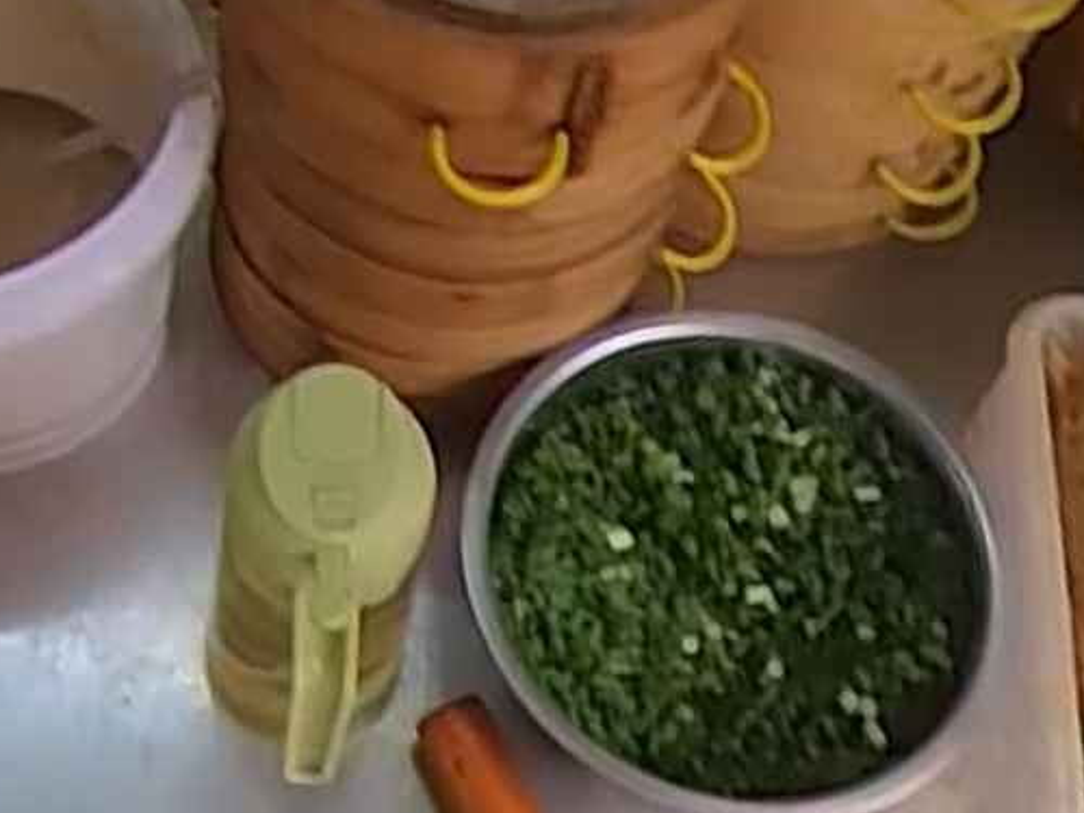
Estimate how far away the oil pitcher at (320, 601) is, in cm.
55.8
